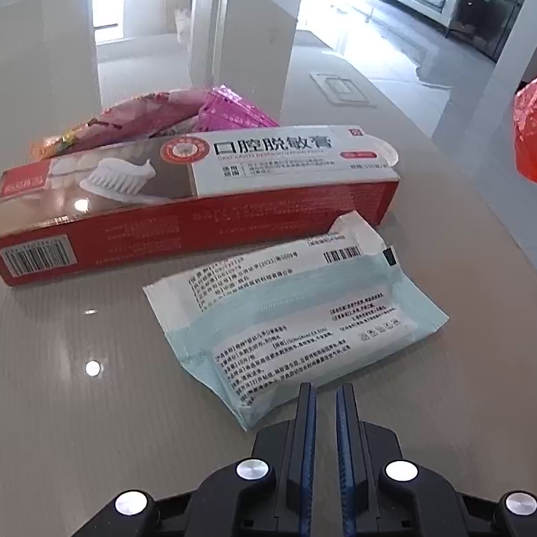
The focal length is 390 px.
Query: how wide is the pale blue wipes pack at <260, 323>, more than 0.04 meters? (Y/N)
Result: Y
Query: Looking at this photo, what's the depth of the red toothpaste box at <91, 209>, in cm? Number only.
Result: 13.9
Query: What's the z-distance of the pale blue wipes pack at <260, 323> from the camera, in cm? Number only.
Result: 14.5
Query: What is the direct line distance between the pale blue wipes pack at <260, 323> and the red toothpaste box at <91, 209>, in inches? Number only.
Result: 3.5
